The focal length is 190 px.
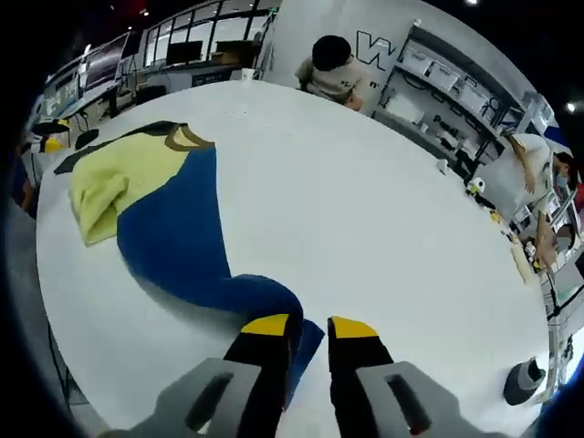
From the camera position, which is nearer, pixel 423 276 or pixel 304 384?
pixel 304 384

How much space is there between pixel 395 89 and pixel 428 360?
1534 millimetres

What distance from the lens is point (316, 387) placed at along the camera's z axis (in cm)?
14.1

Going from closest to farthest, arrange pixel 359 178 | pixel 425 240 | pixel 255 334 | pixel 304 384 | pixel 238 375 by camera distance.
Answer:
pixel 238 375
pixel 255 334
pixel 304 384
pixel 425 240
pixel 359 178

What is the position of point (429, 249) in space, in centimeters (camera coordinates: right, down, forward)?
(18.0, 3.0, 22.6)

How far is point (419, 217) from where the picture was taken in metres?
0.264

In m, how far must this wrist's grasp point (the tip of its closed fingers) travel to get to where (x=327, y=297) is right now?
0.083

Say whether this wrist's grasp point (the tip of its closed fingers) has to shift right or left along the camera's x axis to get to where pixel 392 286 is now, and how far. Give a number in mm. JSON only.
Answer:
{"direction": "right", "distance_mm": 98}

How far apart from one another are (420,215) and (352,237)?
0.413ft

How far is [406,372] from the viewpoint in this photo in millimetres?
46

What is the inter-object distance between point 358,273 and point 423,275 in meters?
0.090

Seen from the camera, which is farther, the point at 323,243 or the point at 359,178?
the point at 359,178

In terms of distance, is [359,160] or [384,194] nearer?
[384,194]

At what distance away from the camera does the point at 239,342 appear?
0.240ft

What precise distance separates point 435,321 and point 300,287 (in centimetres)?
17.0

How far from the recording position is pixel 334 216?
28.0cm

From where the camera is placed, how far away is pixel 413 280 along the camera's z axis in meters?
0.203

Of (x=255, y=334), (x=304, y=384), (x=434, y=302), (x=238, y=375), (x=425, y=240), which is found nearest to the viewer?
(x=238, y=375)

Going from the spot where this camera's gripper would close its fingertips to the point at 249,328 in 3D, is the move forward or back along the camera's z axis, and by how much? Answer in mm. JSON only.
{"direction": "back", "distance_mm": 40}

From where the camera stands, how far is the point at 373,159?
14.74 inches

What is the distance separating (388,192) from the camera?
1.004 ft

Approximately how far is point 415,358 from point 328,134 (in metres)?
0.508

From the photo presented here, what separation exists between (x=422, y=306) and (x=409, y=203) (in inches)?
6.78

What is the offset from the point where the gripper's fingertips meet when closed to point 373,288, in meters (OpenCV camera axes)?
(0.073, 0.015, 0.077)

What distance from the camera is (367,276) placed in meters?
0.215

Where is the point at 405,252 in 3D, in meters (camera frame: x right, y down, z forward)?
(0.140, 0.032, 0.230)

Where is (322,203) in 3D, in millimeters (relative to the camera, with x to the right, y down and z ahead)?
(34, -40, 300)
